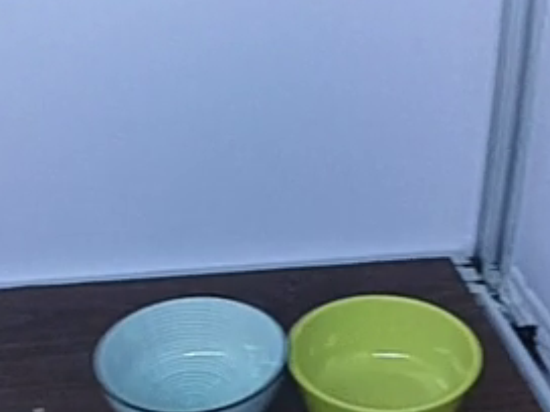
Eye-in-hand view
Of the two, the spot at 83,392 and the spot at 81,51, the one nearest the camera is the spot at 83,392.
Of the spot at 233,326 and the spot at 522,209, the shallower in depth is the spot at 233,326.
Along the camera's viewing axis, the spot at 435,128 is 583 mm out.
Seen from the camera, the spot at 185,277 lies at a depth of 579 mm.
